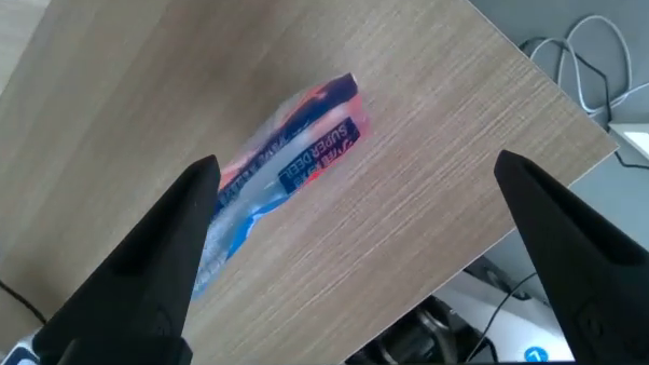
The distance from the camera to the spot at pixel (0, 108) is 391 millimetres.
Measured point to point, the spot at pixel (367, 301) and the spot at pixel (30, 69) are 435 millimetres apart.
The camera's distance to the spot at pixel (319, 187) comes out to 353 millimetres.
